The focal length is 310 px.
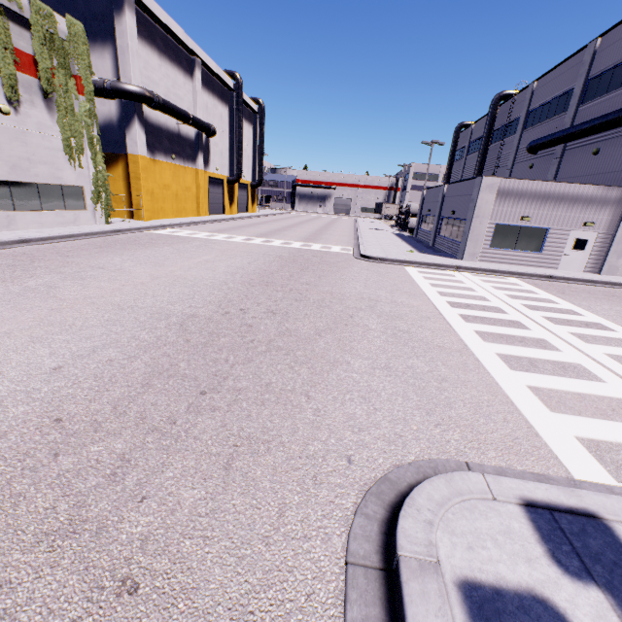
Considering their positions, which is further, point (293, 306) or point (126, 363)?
point (293, 306)

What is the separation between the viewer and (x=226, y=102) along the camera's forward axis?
128 ft

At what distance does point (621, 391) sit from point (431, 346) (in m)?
3.53

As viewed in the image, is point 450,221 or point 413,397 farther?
point 450,221

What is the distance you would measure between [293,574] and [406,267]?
16.0 metres

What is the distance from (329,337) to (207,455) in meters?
4.09

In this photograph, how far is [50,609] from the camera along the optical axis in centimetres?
227

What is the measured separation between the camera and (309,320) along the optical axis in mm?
8234

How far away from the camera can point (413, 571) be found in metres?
2.44

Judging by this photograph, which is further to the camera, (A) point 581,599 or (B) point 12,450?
(B) point 12,450

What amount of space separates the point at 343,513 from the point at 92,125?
25475 mm

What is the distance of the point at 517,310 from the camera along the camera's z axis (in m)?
10.8

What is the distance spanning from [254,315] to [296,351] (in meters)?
2.24

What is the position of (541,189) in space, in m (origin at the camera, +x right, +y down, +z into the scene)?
(13.28, -7.02, 17.89)

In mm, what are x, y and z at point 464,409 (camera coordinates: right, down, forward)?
(2476, 1596, 5031)

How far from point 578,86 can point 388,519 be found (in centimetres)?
3273

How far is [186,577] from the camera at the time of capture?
8.29 feet

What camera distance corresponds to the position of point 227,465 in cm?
361

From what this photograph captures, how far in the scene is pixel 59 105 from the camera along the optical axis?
1738cm

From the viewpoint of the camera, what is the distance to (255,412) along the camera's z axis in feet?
14.9

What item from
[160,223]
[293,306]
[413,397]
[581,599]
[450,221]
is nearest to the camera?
[581,599]

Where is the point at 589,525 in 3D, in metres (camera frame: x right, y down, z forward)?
(2.67, 2.05, 2.98)

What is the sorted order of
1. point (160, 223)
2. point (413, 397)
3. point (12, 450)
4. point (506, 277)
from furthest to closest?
1. point (160, 223)
2. point (506, 277)
3. point (413, 397)
4. point (12, 450)
